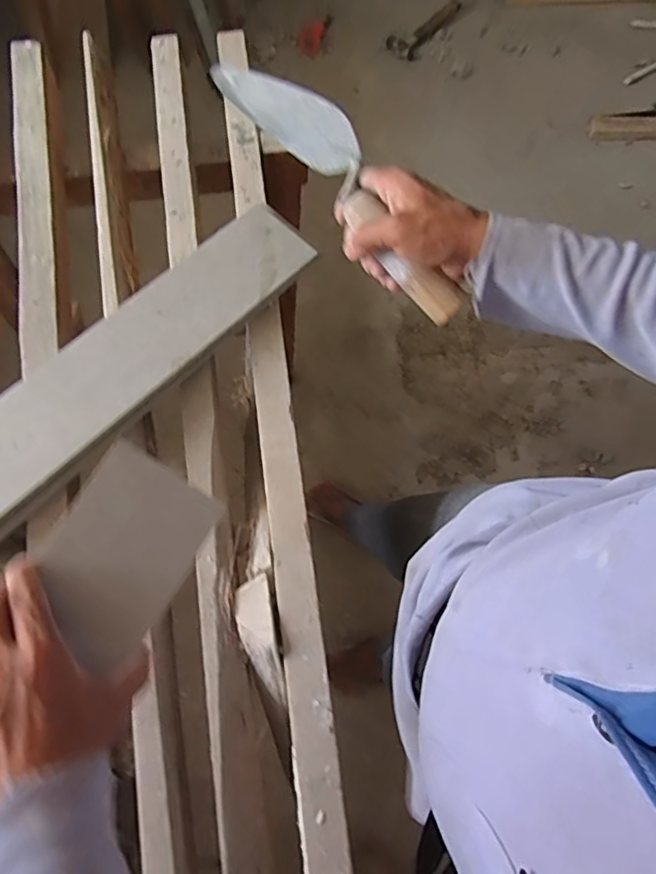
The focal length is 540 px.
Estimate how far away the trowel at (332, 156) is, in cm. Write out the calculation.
Opposite edges: (231, 65), (458, 312)
Actual span ≈ 27.7 cm
Span in pixels = √((458 - 231)² + (312 - 65)²) = 335 px
Depth = focal length × actual span / span in pixels = 540 × 27.7 / 335 = 44.7 cm
